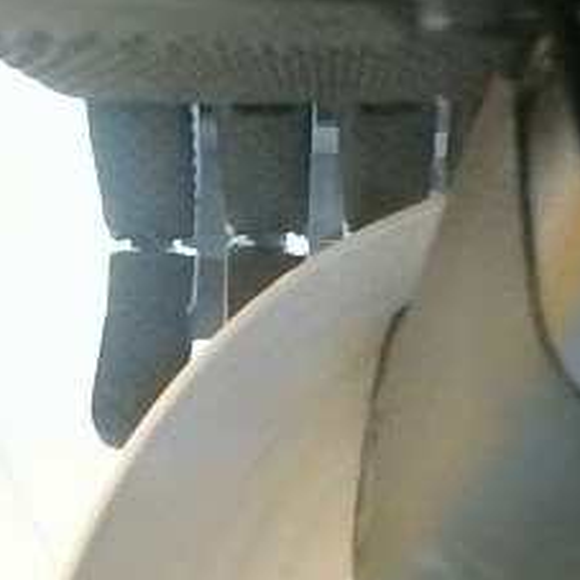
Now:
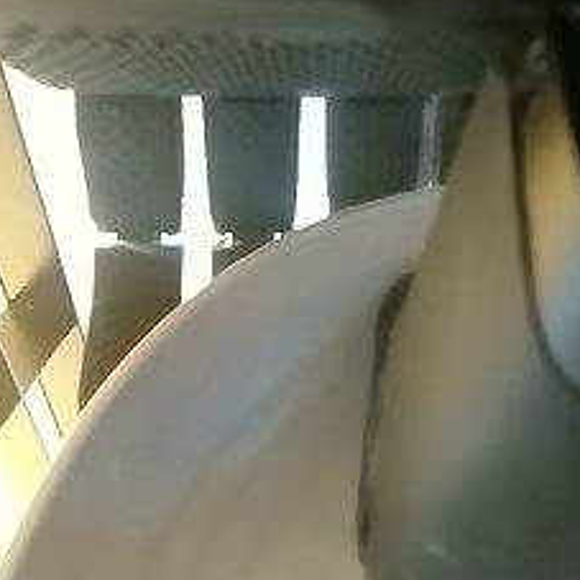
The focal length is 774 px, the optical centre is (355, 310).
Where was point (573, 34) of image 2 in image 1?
on the gripper
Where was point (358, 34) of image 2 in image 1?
on the gripper
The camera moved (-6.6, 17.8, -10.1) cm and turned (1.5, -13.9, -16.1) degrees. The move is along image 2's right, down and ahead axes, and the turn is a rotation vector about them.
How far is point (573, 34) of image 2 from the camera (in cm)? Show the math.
Same point in image 1: it moves with the camera, so can't triangulate
Estimated depth ≈ 5.4 cm
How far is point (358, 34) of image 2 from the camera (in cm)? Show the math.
Same point in image 1: it moves with the camera, so can't triangulate
Estimated depth ≈ 6.7 cm
